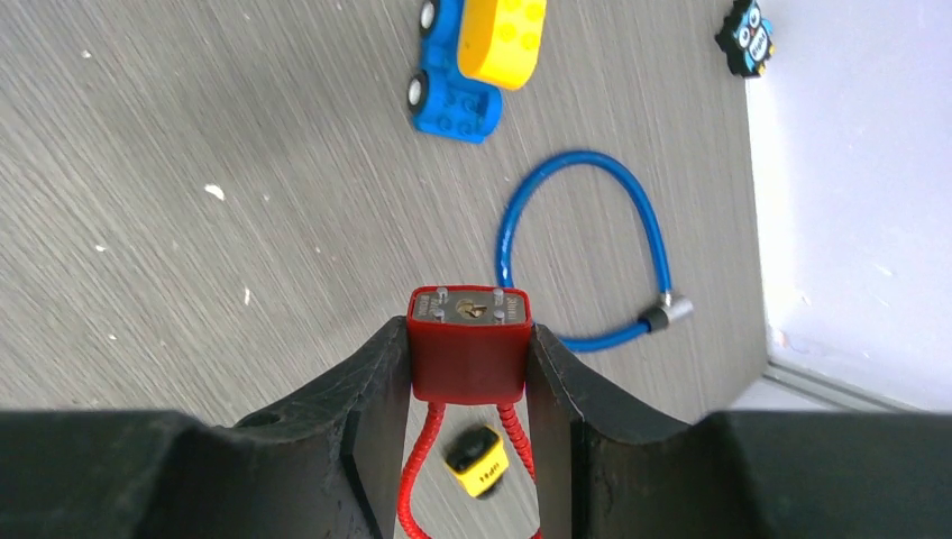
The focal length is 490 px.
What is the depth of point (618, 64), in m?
0.415
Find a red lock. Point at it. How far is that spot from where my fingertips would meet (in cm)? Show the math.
Where the fingertips would meet: pixel (468, 326), depth ≈ 14.9 cm
Red lock: pixel (467, 320), depth ≈ 12.8 cm
Ahead = object depth − fingertip depth = 12.8 − 14.9 = -2.1 cm
Right of the fingertips ≈ 0.0 cm
Down from the fingertips ≈ -0.4 cm
Straight-line distance = √(ahead² + right² + down²) = √((-2.1)² + 0.0² + (-0.4)²) = 2.1 cm
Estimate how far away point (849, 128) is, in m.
0.486
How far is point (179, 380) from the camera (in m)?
0.286
